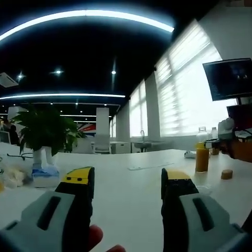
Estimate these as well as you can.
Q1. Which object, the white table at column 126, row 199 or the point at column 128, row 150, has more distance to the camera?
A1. the point at column 128, row 150

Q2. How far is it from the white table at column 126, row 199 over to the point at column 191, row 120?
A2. 176 cm

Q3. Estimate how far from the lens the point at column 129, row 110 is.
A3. 488 cm

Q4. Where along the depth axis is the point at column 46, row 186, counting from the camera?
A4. 25 cm

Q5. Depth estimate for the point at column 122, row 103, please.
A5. 535 cm

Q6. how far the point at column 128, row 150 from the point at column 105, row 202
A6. 304 cm

